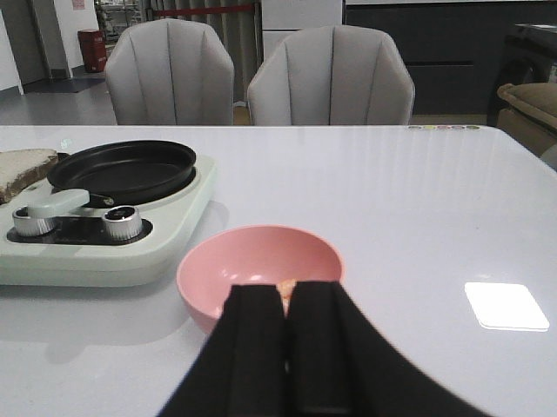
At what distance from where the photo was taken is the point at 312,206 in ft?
1.848

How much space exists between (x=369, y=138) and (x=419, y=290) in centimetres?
45.9

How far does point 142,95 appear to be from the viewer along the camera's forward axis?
5.623 feet

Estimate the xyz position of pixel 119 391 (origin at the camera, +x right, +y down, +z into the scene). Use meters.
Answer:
(-0.112, 0.139, 0.310)

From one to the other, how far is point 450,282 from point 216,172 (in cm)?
30.0

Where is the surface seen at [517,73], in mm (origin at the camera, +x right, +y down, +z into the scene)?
(1034, -537, 1853)

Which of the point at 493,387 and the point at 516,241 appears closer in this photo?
the point at 493,387

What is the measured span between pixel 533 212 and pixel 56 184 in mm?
560

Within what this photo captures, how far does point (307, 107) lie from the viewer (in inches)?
52.19

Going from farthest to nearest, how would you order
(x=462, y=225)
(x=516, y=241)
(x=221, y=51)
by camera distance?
(x=221, y=51) → (x=462, y=225) → (x=516, y=241)

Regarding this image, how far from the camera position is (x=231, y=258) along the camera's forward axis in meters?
0.384

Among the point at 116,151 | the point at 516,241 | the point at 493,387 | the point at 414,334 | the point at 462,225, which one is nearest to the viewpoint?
the point at 493,387

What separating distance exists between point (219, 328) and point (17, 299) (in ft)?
1.298

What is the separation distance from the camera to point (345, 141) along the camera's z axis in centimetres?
80.3

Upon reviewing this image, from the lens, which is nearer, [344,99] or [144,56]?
[344,99]

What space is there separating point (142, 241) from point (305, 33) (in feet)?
3.578

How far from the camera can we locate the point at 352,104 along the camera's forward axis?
1.292m

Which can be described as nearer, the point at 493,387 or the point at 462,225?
the point at 493,387

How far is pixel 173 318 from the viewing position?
375 mm

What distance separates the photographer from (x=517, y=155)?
71.5 cm

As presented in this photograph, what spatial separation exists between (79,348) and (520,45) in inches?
84.12

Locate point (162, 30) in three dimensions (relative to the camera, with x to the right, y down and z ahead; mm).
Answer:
(-455, -670, 1723)

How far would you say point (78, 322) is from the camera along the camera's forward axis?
375 millimetres
